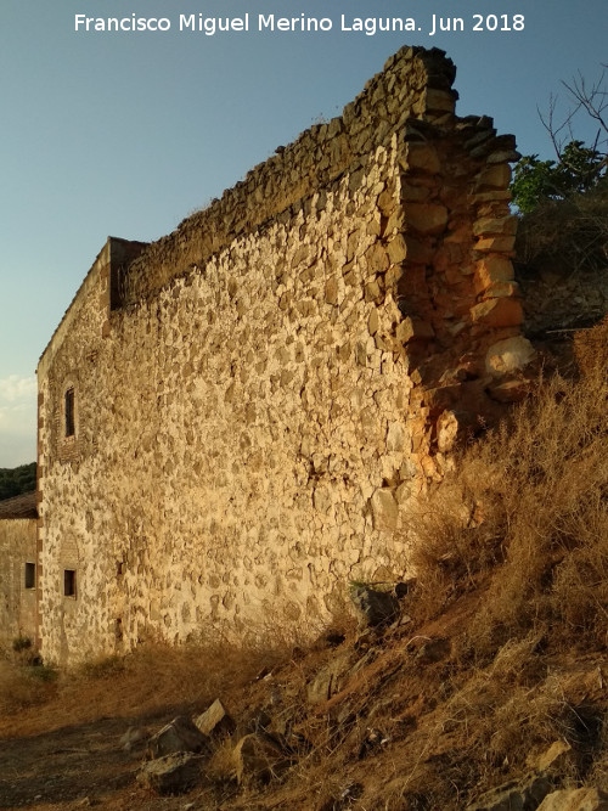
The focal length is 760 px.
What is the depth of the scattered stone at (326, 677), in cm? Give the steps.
Opposite edges: (351, 655), (308, 701)
Actual size ≈ 33.9 cm
Size in pixels = √((351 - 308)² + (701 - 655)²) = 63 px
Depth = focal length × actual size / size in pixels = 760 × 33.9 / 63 = 409.0 cm
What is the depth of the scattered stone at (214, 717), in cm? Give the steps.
Opposite edges: (197, 730), (228, 711)
Actual size ≈ 20.5 cm
Size in pixels = √((228 - 197)² + (730 - 711)²) = 36 px
Depth = focal length × actual size / size in pixels = 760 × 20.5 / 36 = 432.8 cm
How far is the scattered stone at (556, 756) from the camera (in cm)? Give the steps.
Opposite edges: (568, 743), (539, 772)
Actual size ≈ 14.0 cm
Size in pixels = √((568 - 539)² + (772 - 743)²) = 41 px
Depth = focal length × actual size / size in pixels = 760 × 14.0 / 41 = 259.5 cm
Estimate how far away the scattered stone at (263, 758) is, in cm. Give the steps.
Opposite edges: (233, 759), (288, 759)
Actual size ≈ 26.1 cm
Size in pixels = 288 - 233 = 55 px
Depth = focal length × actual size / size in pixels = 760 × 26.1 / 55 = 360.7 cm
